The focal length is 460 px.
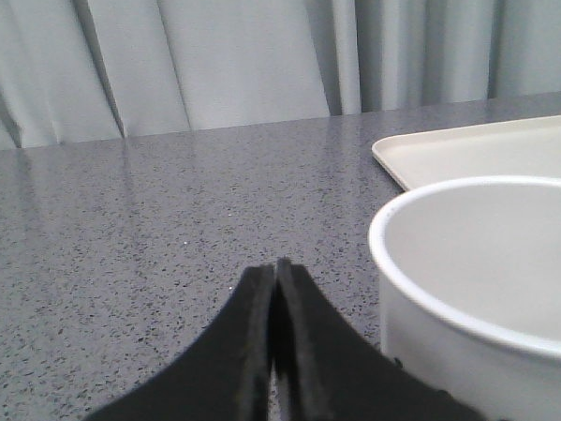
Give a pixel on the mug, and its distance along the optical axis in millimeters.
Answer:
[475,295], 179 millimeters

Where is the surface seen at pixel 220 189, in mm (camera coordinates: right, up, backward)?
(-53, 18, -406)

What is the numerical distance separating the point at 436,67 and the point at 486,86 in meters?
0.07

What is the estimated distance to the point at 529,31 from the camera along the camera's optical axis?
58.7cm

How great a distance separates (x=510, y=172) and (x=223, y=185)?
24.2cm

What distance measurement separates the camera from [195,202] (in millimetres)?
386

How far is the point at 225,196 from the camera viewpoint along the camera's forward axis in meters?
0.39

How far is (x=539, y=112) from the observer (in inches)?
20.85

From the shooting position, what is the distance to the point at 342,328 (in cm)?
8.4

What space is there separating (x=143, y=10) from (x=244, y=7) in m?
0.11

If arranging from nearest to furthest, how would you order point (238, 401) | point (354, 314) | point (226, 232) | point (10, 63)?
point (238, 401), point (354, 314), point (226, 232), point (10, 63)

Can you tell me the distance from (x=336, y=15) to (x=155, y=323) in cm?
41.9

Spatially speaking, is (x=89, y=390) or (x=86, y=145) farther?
(x=86, y=145)

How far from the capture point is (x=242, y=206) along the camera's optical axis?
37.0 centimetres

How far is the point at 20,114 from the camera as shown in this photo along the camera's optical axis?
1.839 feet

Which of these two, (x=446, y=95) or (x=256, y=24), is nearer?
(x=256, y=24)

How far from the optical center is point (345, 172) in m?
0.41

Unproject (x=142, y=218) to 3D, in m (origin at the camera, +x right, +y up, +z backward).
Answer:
(-0.110, -0.007, -0.367)
